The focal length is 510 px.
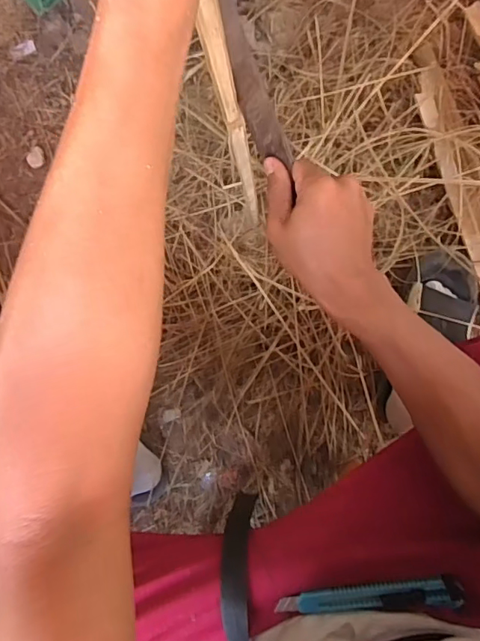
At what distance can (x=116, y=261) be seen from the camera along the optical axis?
224 mm

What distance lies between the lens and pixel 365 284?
389 millimetres

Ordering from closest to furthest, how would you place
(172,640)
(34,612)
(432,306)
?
(34,612)
(172,640)
(432,306)

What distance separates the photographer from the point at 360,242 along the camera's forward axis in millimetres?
392

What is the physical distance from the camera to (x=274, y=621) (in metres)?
0.463

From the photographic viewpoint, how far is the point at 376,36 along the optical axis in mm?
817

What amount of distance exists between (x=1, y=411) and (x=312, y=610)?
1.165 feet

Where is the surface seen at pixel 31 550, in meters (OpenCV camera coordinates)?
(-0.091, 0.100, 0.224)

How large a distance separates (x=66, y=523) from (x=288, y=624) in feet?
1.033

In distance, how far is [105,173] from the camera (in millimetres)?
212

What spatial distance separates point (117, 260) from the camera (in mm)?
225

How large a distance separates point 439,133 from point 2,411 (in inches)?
29.49

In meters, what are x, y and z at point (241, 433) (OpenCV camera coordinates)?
(0.002, 0.183, 0.830)

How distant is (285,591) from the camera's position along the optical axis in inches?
17.50

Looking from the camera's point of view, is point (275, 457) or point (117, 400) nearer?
point (117, 400)

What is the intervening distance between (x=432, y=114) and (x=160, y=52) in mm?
688

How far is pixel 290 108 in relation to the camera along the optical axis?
807 millimetres

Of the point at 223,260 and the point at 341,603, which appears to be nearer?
the point at 341,603

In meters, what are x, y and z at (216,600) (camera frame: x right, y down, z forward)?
(-0.021, 0.246, 0.452)

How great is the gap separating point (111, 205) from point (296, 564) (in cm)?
36.3

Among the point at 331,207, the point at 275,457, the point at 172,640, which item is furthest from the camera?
the point at 275,457

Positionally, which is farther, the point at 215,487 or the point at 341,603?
the point at 215,487

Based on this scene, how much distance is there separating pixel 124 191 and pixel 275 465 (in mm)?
693
